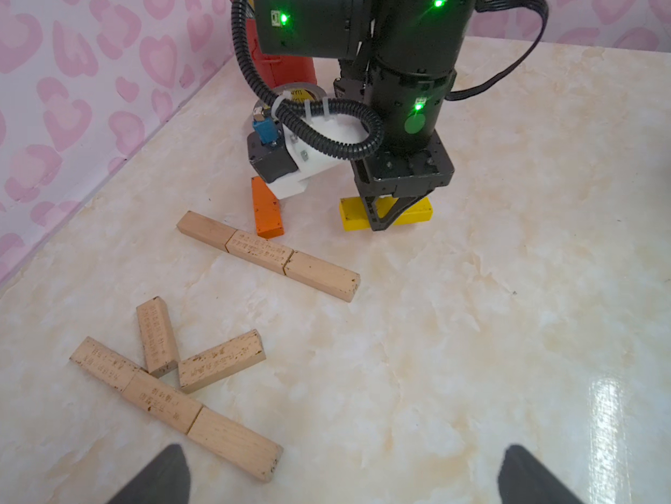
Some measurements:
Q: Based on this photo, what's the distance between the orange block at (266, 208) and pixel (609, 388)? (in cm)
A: About 36.0 cm, straight-line.
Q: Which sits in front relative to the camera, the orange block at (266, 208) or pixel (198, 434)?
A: Should be pixel (198, 434).
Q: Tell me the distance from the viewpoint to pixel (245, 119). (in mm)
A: Close to 552 mm.
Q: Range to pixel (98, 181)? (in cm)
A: Close to 53.9 cm.
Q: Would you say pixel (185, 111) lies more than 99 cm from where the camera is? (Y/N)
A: N.
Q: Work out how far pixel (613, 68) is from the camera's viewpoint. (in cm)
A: Maybe 49.8 cm.
